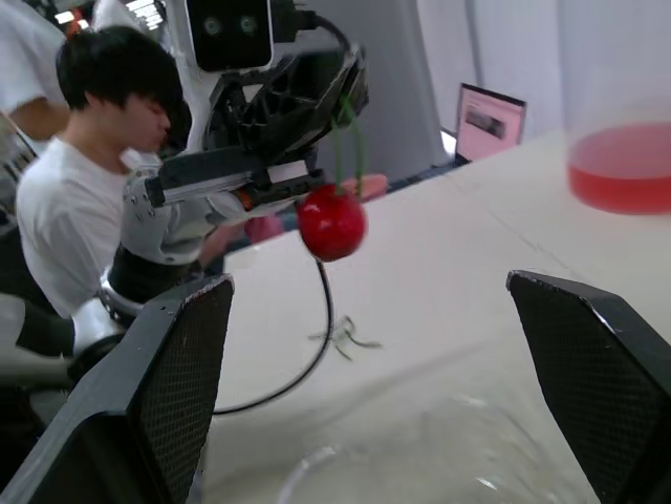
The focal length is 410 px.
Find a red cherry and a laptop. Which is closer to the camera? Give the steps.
Red cherry: pixel (331, 215), depth ≈ 14.5 cm
Laptop: pixel (490, 118), depth ≈ 96.6 cm
Comparison: 14.5 < 96.6
Answer: red cherry
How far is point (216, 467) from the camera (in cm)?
35.5
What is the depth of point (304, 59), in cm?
13.8
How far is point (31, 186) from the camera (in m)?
0.772
